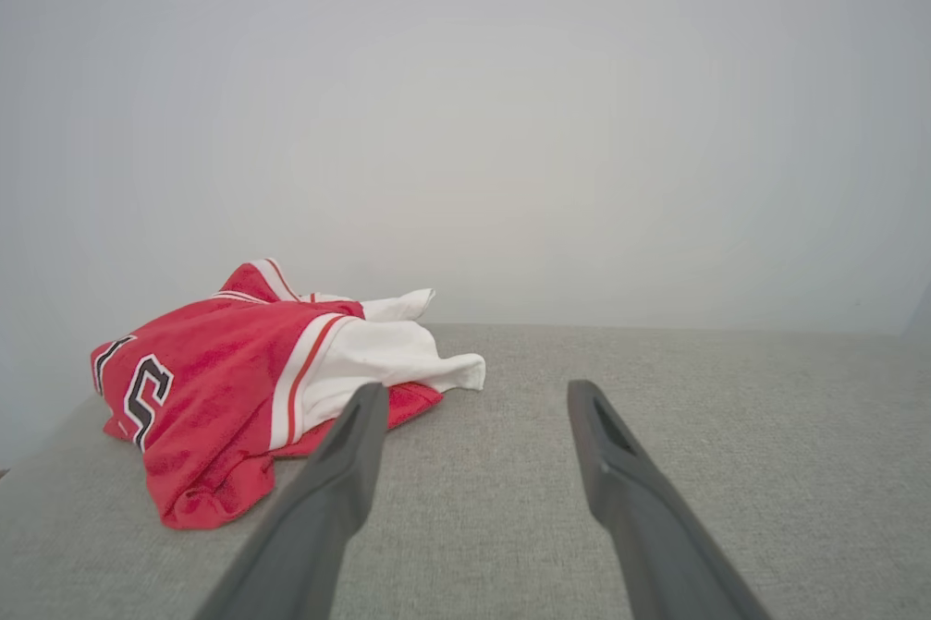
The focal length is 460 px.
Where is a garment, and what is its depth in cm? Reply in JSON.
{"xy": [235, 397], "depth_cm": 24.8}
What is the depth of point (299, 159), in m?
0.514
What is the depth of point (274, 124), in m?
0.495
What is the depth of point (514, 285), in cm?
59.8
